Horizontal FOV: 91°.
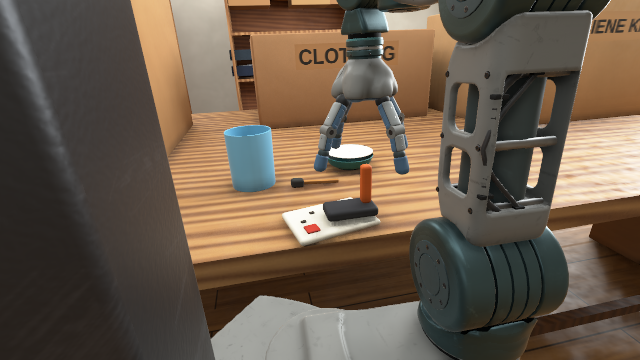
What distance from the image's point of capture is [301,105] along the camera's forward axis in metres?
1.51

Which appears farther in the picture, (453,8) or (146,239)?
(453,8)

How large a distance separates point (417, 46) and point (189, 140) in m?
1.16

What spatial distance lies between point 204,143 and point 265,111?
326 mm

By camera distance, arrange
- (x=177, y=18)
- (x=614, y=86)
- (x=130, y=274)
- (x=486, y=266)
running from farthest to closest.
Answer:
(x=177, y=18), (x=614, y=86), (x=486, y=266), (x=130, y=274)

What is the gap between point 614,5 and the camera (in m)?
1.26

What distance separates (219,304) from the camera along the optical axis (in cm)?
148.9

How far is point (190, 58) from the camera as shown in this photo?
133.56 inches

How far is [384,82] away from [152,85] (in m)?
0.92

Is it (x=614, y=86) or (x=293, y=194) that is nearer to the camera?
(x=293, y=194)

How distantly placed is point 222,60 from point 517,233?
3.69 meters

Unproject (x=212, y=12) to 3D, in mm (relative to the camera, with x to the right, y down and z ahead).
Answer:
(-1124, -1751, 3279)

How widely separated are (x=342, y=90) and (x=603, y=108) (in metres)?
1.58

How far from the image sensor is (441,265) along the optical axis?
295 millimetres

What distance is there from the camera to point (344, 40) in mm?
1439

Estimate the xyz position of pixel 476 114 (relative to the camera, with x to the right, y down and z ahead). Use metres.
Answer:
(0.133, -0.056, 0.267)

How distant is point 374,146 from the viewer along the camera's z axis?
3.907ft

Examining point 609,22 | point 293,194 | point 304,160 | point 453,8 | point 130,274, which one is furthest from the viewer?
point 609,22

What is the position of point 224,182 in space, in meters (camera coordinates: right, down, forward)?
(-0.279, 0.007, 0.915)

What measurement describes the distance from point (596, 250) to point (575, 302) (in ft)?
1.79

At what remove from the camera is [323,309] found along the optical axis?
0.40 meters

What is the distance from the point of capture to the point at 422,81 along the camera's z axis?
158.9 cm

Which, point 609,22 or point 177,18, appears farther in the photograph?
point 177,18
